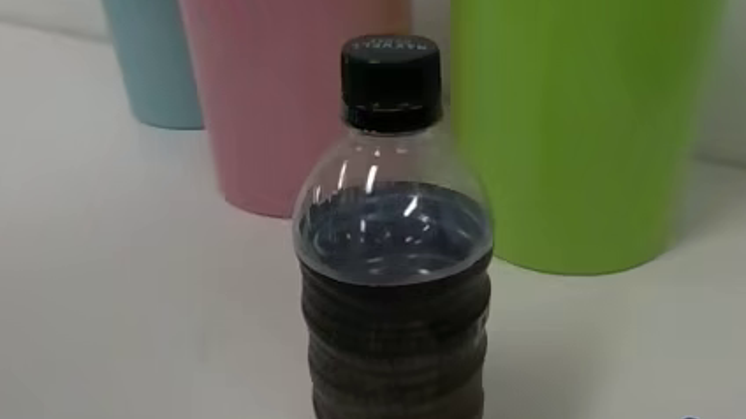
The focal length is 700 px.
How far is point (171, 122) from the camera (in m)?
0.62
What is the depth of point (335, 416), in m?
0.26
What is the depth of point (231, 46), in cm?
42.6
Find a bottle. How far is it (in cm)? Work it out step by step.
Pixel: (393, 293)
Opposite edges: (302, 287), (489, 265)
Size in the image = sqrt((489 - 302)**2 + (287 - 265)**2) = 188 px
Actual size ~ 6.3 cm
Depth = focal length * actual size / size in the image = 700 * 6.3 / 188 = 23.5 cm
